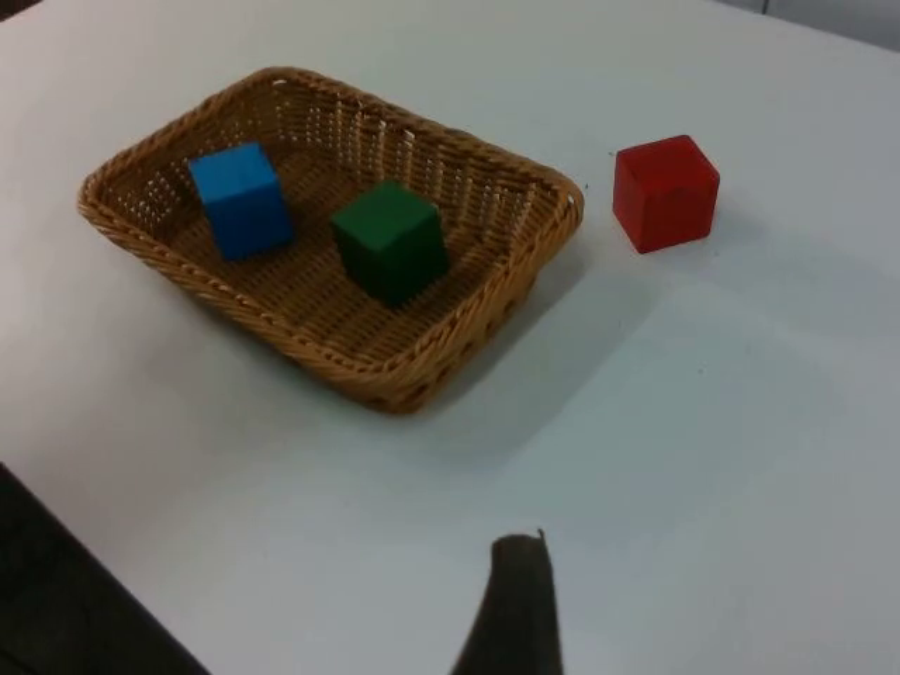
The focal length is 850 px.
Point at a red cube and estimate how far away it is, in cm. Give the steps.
Position in the image: (664, 191)
Edge pixels: (613, 206), (718, 180)
Span in the image = √((718 - 613)² + (206 - 180)²) = 108 px
Physical span ≈ 7.3 cm
Depth = focal length × physical span / span in the image = 850 × 7.3 / 108 = 57.5 cm
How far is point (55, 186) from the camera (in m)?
0.665
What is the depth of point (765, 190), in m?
0.588
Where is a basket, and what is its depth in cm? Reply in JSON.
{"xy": [409, 387], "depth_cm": 46.1}
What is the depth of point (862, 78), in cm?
66.3
